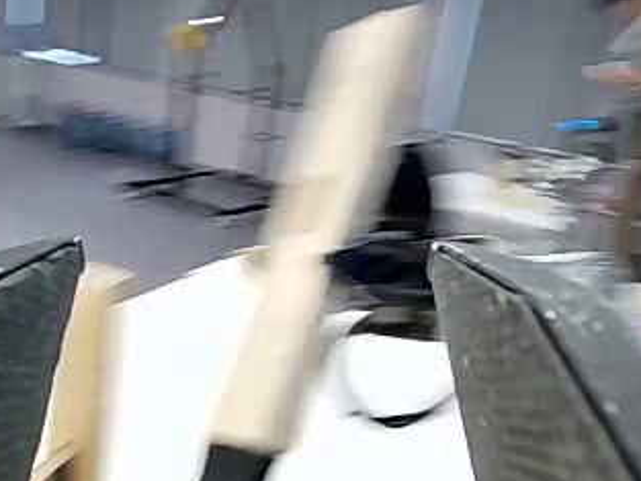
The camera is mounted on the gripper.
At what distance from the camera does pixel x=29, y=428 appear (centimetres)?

8.1 cm

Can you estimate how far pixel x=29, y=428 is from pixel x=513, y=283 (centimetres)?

6.5 cm

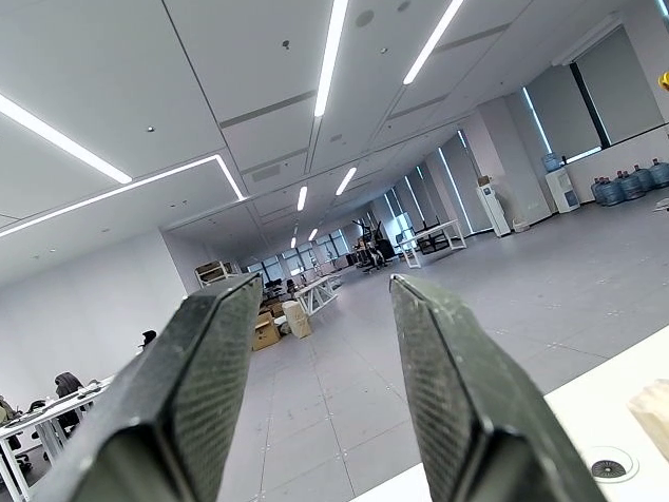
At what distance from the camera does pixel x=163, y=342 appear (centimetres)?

6.7 cm

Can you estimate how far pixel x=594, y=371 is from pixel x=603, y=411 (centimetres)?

9.7 cm

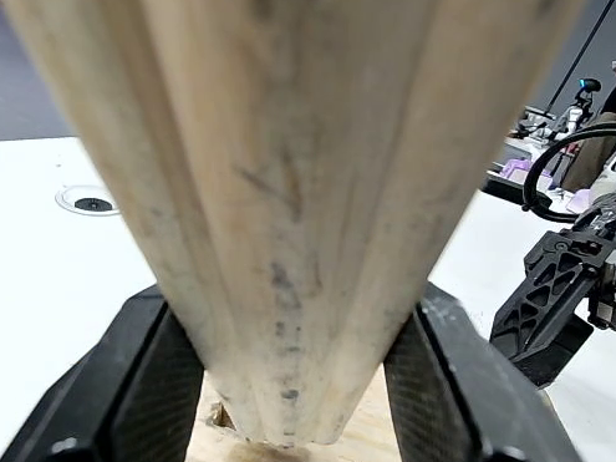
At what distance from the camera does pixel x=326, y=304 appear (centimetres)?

6.2 cm

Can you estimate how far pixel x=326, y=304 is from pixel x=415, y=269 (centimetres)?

1.6 cm

